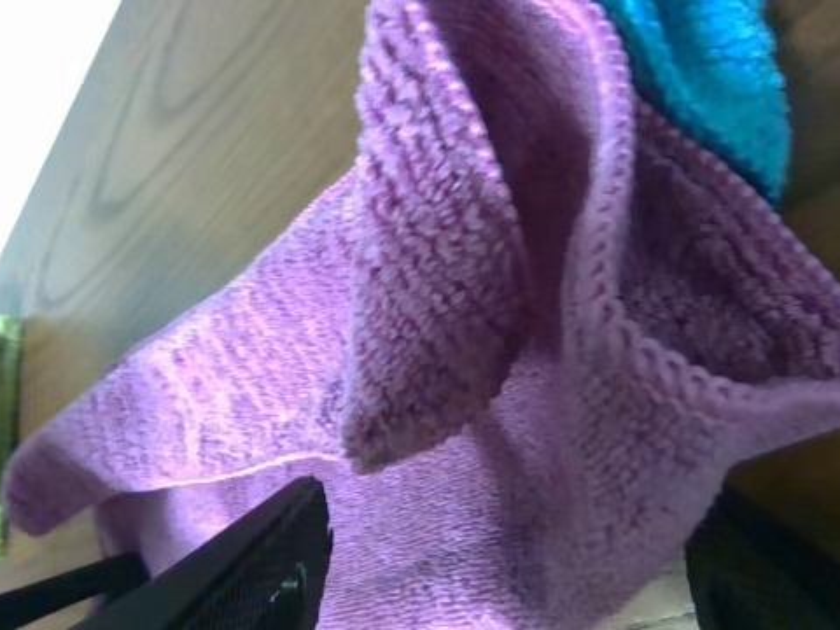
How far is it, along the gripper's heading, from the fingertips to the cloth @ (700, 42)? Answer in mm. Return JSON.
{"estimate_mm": 25}
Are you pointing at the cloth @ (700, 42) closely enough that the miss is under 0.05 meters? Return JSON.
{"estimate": false}
